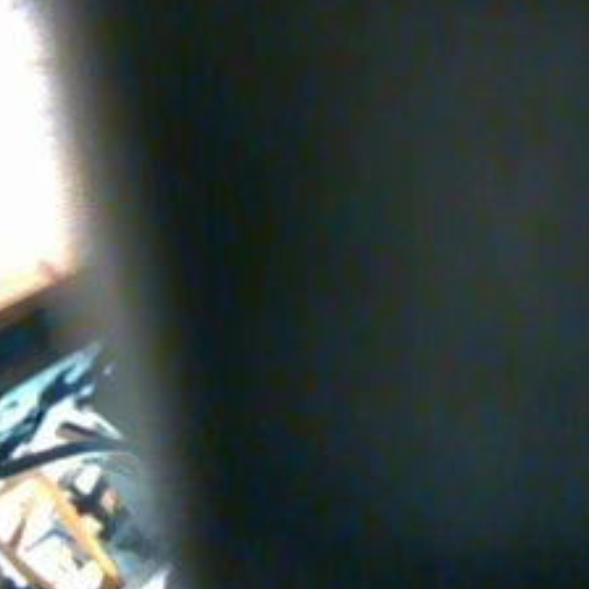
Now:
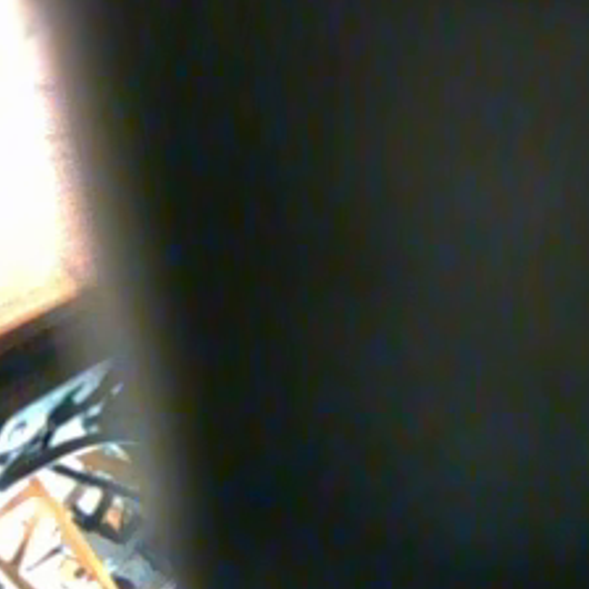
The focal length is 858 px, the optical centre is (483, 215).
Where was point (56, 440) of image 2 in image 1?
[48, 421]
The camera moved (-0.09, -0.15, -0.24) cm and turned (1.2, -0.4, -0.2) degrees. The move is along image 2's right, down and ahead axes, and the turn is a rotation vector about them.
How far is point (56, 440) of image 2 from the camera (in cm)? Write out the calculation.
In image 1: (48, 421)
Lens distortion: small
Corrected for the turn = (48, 421) rotated by (-1.2, 0.4, 0.2) degrees = (53, 438)
Parallax in x = 53 - 56 = -3 px, too small to triangulate
Depth by eye ≈ 40.5 cm
